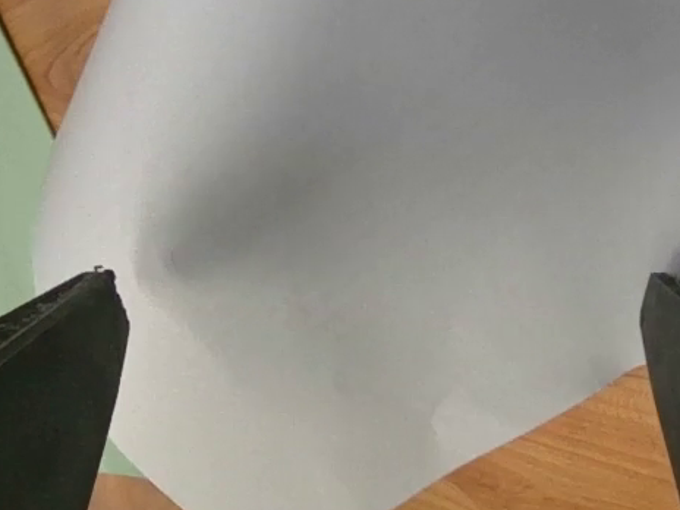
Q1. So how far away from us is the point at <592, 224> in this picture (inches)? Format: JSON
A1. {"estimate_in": 6.1}

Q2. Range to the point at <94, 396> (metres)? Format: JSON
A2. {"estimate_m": 0.138}

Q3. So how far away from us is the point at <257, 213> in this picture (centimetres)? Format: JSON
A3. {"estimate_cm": 23.1}

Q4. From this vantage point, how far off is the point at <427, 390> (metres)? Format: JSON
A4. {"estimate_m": 0.216}

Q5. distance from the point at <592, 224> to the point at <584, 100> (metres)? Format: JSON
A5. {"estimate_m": 0.022}

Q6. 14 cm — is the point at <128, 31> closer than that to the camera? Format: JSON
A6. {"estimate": false}

